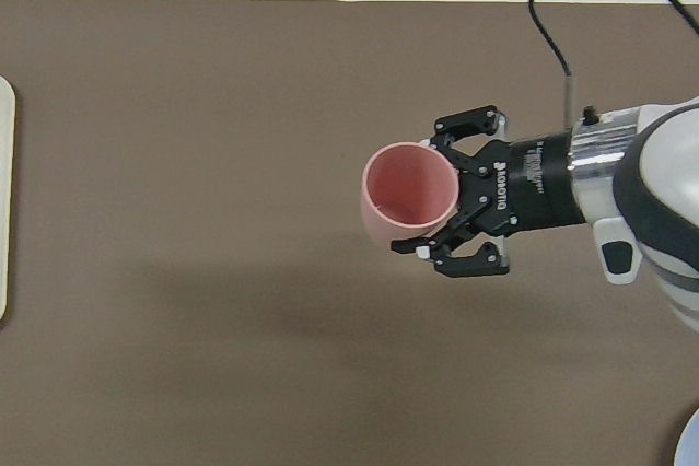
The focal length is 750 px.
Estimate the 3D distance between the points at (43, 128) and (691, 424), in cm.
81.7
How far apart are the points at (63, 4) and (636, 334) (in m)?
0.773
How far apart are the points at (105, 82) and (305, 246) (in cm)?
30.9
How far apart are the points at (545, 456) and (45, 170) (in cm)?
66.5
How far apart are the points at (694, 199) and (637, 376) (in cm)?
49.1
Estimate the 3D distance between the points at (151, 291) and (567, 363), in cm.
48.2
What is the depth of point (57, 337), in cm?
85.3
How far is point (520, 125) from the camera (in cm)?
88.5
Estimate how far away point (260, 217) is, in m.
0.877
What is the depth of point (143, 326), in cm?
85.6
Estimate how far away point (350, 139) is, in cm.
88.3
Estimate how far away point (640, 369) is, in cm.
84.9
